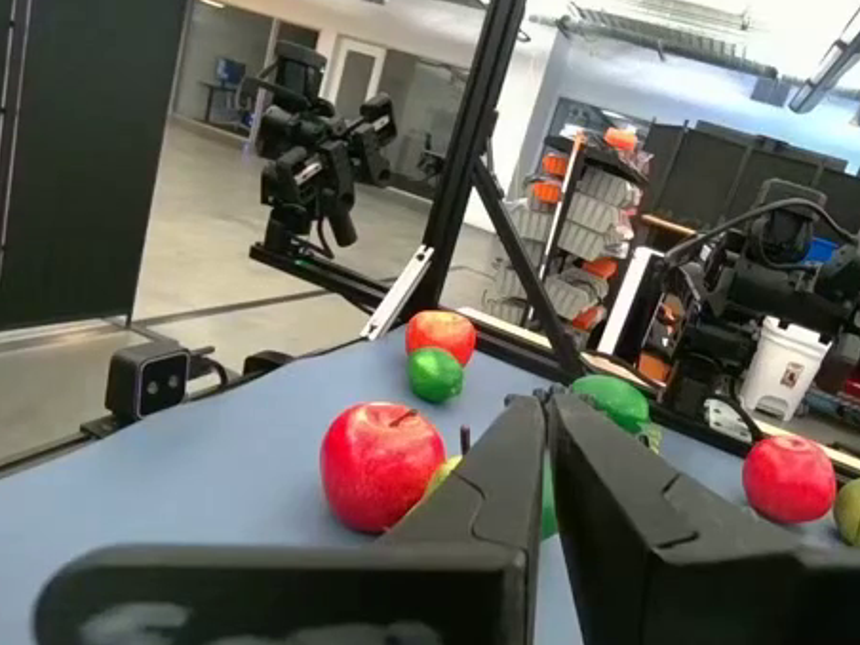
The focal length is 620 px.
- How far from the tips of my gripper is the red apple at x=381, y=446?
1: 59.6 centimetres 2: 27.5 centimetres 3: 40.5 centimetres
- 2
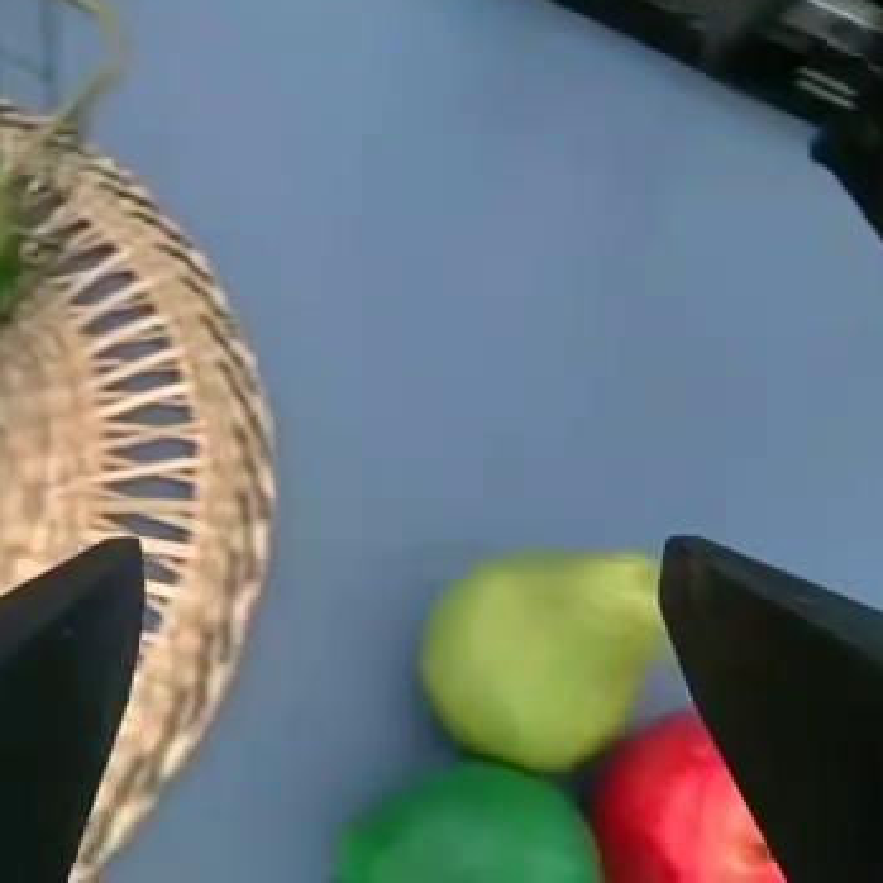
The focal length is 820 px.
- How far from the tips of my gripper is the green fruit at x=481, y=823?
1: 27.6 centimetres 2: 17.1 centimetres 3: 44.6 centimetres 4: 10.6 centimetres
- 2
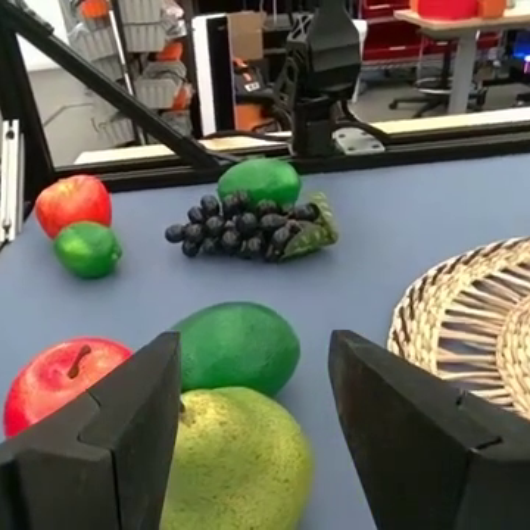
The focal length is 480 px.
- How far from the tips of my gripper is the pear at x=243, y=458?
1: 5.3 centimetres 2: 9.2 centimetres
- 2
